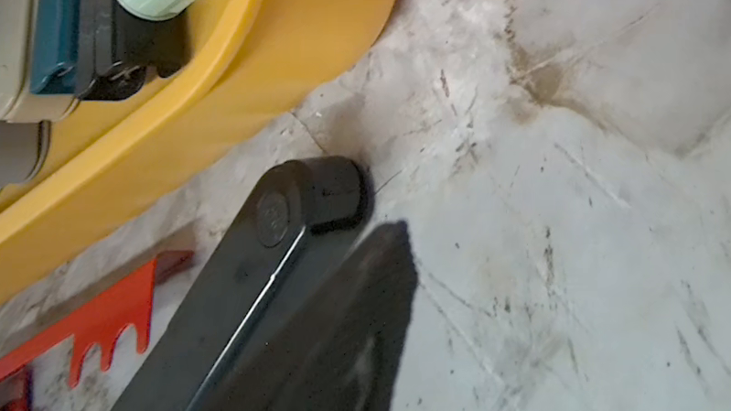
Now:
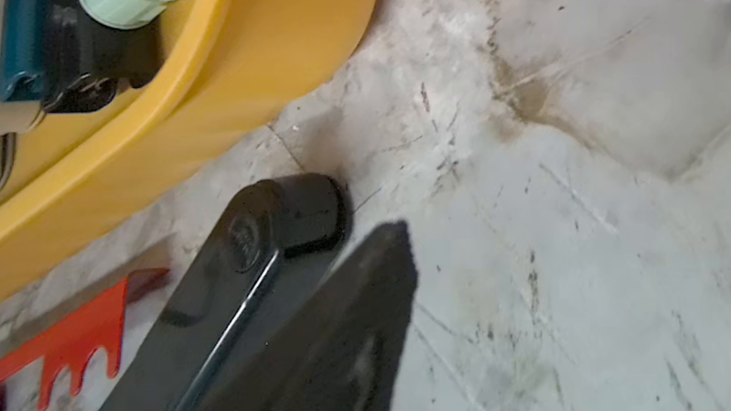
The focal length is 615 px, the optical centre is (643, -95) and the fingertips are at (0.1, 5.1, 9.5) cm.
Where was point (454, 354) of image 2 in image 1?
[472, 327]
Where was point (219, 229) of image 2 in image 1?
[245, 211]
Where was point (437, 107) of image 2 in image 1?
[456, 92]
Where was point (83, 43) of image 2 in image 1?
[114, 35]
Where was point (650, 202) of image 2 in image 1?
[661, 179]
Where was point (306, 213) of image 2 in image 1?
[332, 192]
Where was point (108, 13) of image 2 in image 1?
[140, 4]
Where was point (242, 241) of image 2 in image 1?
[271, 217]
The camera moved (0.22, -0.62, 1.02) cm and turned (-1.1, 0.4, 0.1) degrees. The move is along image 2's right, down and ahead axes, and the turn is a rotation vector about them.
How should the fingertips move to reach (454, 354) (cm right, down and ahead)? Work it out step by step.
Match in image 1: (472, 327)
Lens distortion: small
Corrected for the turn = (472, 327) rotated by (1.1, -0.4, -0.1) degrees = (470, 311)
Disparity in y = 311 - 354 = -43 px
Pixels from centre = 311 - (-95) = 406 px
Depth = (focal length × move down - pixels from centre × move ahead) / disparity = (615 × (-0.62) - 406 × 1.02) / (-43) = (-381.3 - 414.12) / (-43) = -795.42 / (-43) = 18.5 cm
Right of the camera ≈ -5.7 cm
Down from the camera ≈ 12.6 cm
Offset = (right, down, depth) - fingertips = (-5.7, 12.6, 18.5) - (0.1, 5.1, 9.5) = (-5.8, 7.5, 9.0) cm
Between the fingers? no
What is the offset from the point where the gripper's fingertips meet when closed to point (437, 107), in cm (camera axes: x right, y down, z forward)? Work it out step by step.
Match in image 1: (456, 92)
Lens distortion: small
Corrected for the turn = (456, 92) rotated by (1.1, -0.4, -0.1) degrees = (453, 80)
Disparity in y = 80 - 107 = -27 px
Pixels from centre = 80 - (-95) = 175 px
Depth = (focal length × move down - pixels from centre × move ahead) / disparity = (615 × (-0.62) - 175 × 1.02) / (-27) = (-381.3 - 178.5) / (-27) = -559.8 / (-27) = 20.7 cm
Right of the camera ≈ -6.9 cm
Down from the camera ≈ 6.3 cm
Offset = (right, down, depth) - fingertips = (-6.9, 6.3, 20.7) - (0.1, 5.1, 9.5) = (-7.0, 1.2, 11.2) cm
Between the fingers? no
